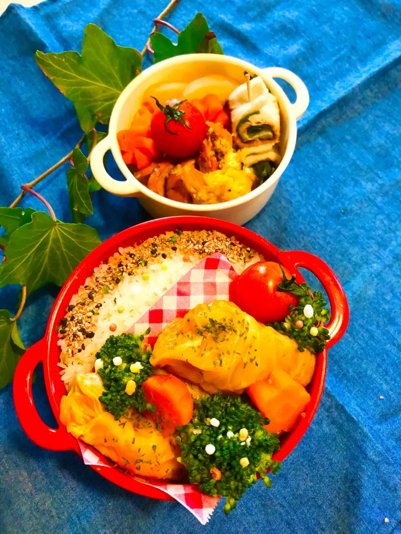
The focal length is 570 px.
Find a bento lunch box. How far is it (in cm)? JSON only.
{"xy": [77, 280], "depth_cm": 32.6}
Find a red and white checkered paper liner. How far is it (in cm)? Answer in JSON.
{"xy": [158, 318], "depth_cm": 32.4}
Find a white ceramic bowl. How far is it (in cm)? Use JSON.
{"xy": [186, 74], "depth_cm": 36.1}
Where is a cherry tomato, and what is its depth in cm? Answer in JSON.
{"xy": [263, 293], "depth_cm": 30.6}
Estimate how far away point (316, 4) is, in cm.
42.1
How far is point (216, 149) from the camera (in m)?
0.335
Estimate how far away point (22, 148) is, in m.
0.389
